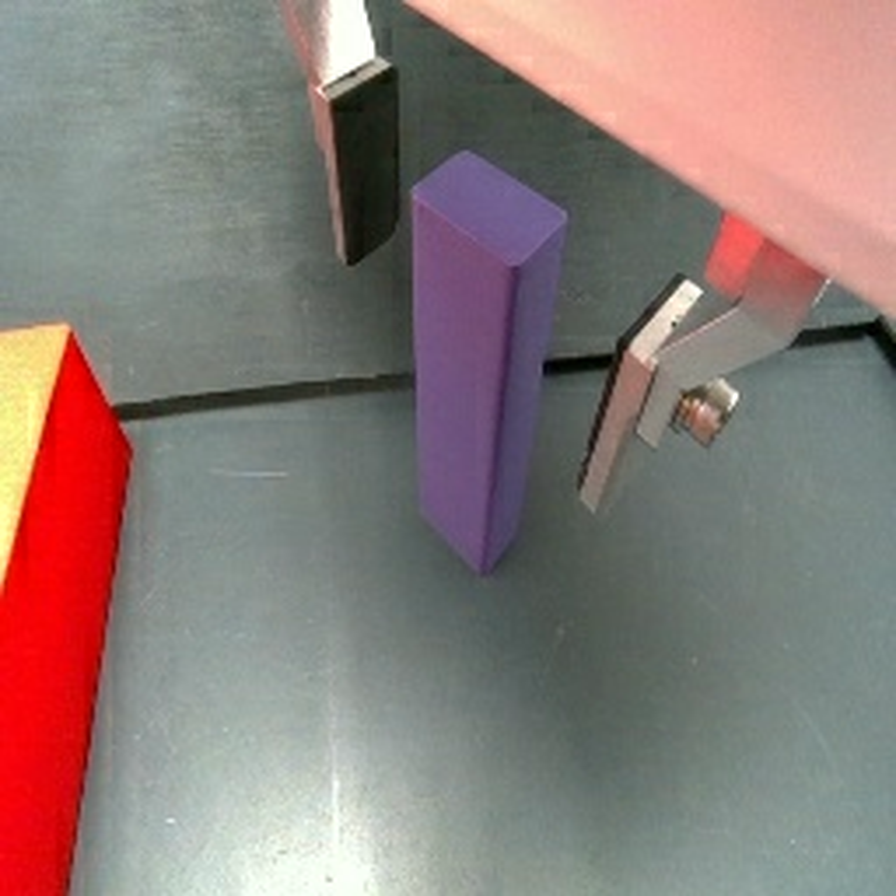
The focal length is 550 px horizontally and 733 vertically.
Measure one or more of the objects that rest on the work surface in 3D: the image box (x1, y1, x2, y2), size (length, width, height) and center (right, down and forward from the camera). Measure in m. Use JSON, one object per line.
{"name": "purple rectangular block", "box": [413, 150, 567, 574], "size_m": [0.033, 0.021, 0.100], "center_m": [0.009, -0.008, 0.163]}

